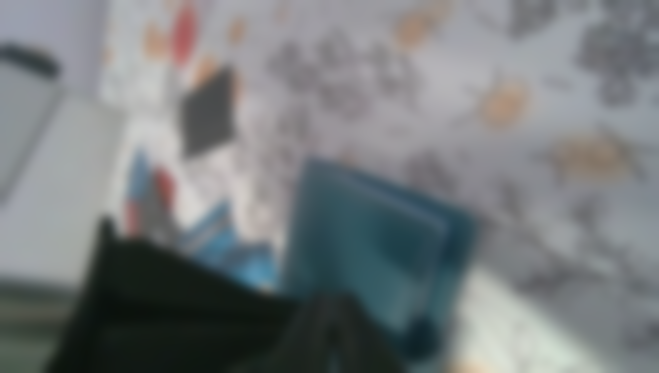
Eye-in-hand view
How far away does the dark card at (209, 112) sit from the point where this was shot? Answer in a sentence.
It's about 9.6 in away.
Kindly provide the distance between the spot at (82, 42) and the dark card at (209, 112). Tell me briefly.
About 15.6 in, straight-line.
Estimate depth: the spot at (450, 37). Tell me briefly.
4.5 in or so.
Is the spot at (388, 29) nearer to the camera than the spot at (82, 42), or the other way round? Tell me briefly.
Going with the spot at (388, 29).
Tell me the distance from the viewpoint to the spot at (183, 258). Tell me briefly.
Approximately 4.3 in.
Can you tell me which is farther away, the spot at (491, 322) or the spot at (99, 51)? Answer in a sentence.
The spot at (99, 51) is further away.
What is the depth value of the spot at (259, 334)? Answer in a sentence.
The spot at (259, 334) sits about 4.1 in away.
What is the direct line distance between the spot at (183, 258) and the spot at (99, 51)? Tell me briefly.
21.3 in or so.
